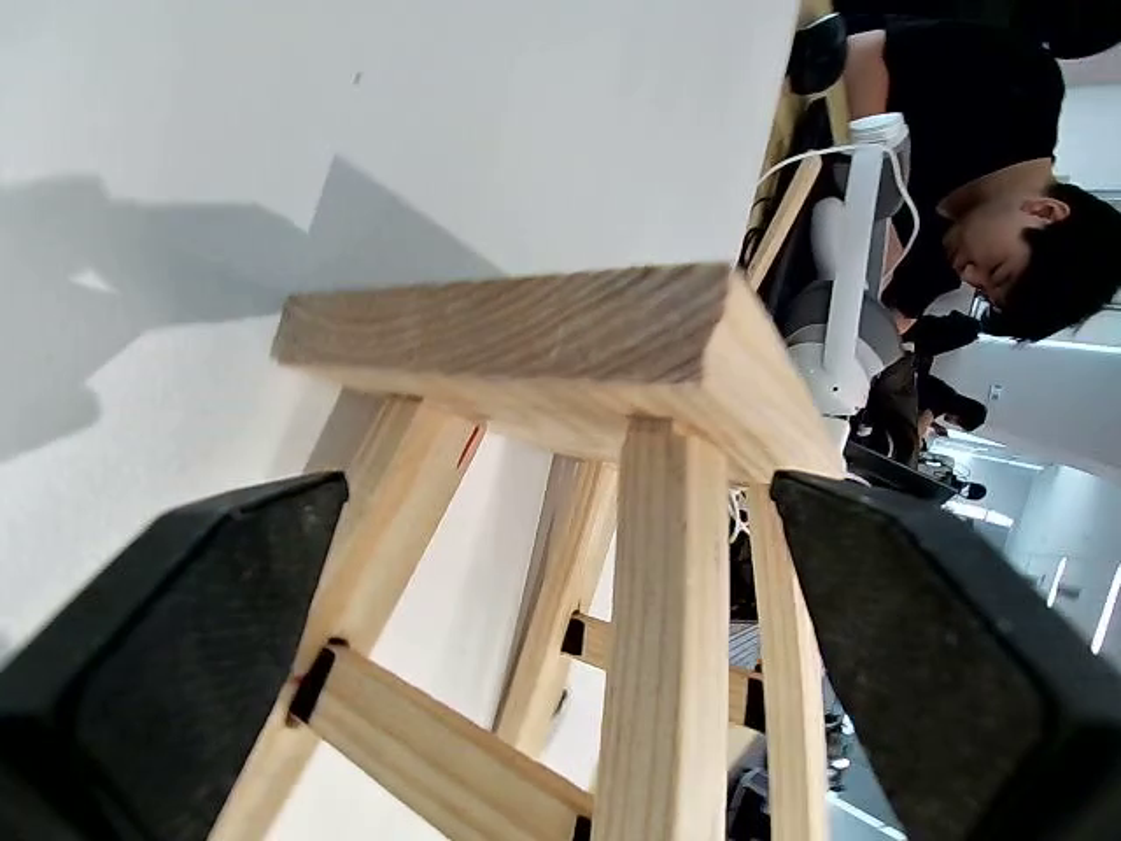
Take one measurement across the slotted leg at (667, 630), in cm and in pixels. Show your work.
Actual size ≈ 2.2 cm
Edge pixels: (615, 629), (725, 632)
Size in the image = √((725 − 615)² + (632 − 629)²) = 110 px
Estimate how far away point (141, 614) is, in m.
0.05
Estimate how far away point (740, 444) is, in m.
0.12
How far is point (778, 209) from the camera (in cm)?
52.4
